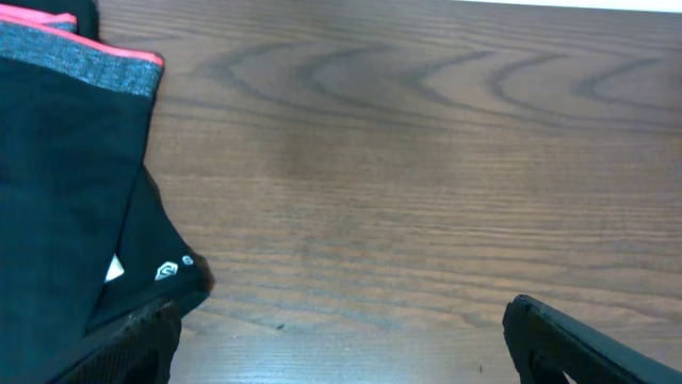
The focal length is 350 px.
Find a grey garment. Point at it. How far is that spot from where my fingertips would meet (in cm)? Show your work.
Where the fingertips would meet: at (340, 314), depth ≈ 9.5 cm
Grey garment: at (126, 75), depth ≈ 32.6 cm
Forward = object depth - fingertip depth = 32.6 - 9.5 = 23.1 cm
Right of the fingertips ≈ -20.6 cm
Down from the fingertips ≈ -14.5 cm
Total distance = sqrt(forward^2 + right^2 + down^2) = sqrt(23.1^2 + (-20.6)^2 + (-14.5)^2) = 34.2 cm
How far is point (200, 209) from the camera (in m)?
0.32
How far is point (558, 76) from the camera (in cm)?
38.5
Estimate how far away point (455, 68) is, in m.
0.38
